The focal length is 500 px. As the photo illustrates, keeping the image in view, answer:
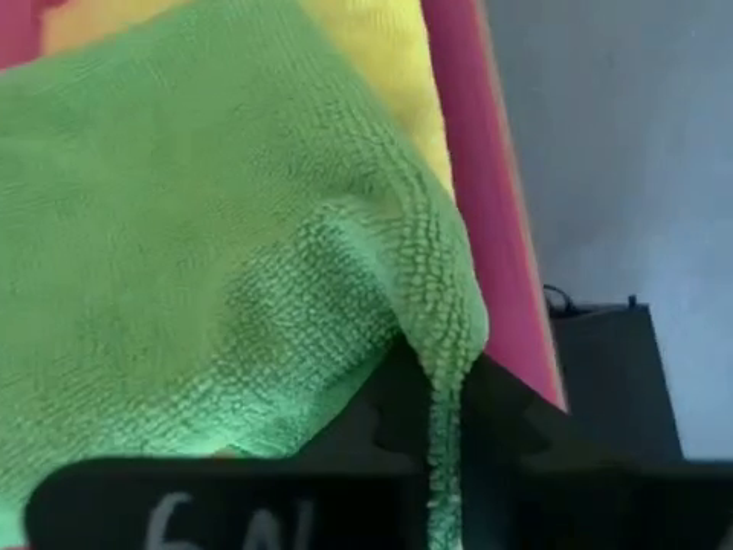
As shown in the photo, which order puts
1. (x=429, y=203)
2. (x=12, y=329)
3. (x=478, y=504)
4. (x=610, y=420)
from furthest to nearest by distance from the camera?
1. (x=610, y=420)
2. (x=12, y=329)
3. (x=429, y=203)
4. (x=478, y=504)

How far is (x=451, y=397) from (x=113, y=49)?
0.153m

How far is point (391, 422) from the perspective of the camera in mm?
65

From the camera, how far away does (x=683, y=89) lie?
109.1 cm

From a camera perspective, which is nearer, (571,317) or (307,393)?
(307,393)

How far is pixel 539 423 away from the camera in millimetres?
65

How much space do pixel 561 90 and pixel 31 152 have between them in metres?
1.100

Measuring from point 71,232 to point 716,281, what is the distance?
50.58 inches

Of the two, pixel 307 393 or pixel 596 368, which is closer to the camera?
pixel 307 393

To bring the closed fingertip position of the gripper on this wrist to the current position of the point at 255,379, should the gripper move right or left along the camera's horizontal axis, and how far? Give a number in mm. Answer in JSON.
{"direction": "left", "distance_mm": 36}

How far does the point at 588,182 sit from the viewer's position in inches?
41.33

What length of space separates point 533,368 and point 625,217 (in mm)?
1030

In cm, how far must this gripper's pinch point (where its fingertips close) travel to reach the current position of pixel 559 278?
100.6

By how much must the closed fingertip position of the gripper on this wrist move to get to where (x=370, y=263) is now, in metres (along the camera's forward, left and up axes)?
(-0.008, 0.011, 0.021)

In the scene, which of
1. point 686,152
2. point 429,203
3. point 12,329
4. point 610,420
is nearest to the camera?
point 429,203

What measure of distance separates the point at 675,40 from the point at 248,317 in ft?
4.377

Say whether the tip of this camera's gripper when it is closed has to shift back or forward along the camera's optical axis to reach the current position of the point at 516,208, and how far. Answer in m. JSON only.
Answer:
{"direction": "forward", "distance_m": 0.070}

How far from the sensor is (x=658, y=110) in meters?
1.079

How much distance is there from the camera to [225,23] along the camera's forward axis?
0.481 feet

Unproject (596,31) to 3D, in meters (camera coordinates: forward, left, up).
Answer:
(1.069, -0.504, 0.533)

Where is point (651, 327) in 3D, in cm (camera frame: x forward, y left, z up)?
(60.6, -35.4, -6.5)

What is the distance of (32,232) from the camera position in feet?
0.471

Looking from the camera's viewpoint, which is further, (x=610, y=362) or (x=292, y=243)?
(x=610, y=362)

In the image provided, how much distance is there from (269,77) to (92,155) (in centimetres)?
6.1

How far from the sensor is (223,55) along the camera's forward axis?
0.144 meters

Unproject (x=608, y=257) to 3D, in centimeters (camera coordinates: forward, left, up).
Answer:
(104.9, -51.9, 3.8)

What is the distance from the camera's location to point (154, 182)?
0.142 m
